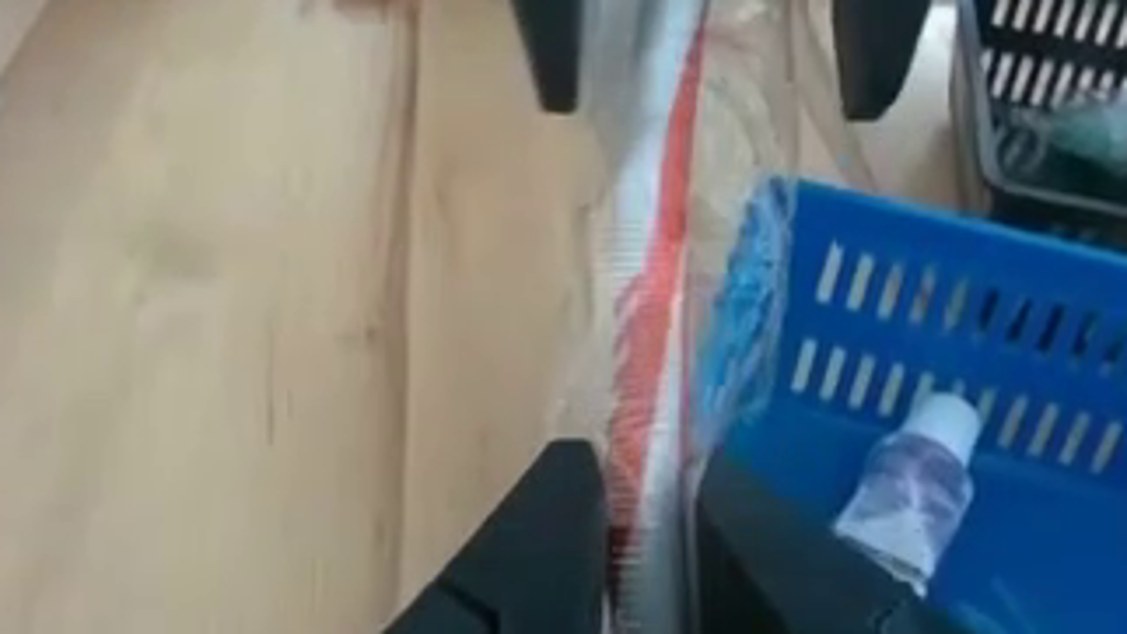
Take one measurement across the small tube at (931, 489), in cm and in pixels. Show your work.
Physical size ≈ 2.2 cm
Edge pixels: (870, 456), (968, 510)
Size in the image = sqrt((968 - 870)^2 + (510 - 456)^2) = 112 px
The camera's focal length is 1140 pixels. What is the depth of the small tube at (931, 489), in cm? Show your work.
Distance from the camera = focal length * physical size / size in the image = 1140 * 2.2 / 112 = 22.4 cm
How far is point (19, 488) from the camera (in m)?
0.244
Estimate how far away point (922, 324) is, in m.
0.260
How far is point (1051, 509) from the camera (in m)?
0.257
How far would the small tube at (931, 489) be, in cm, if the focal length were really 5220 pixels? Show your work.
Distance from the camera = focal length * physical size / size in the image = 5220 * 2.2 / 112 = 102.5 cm
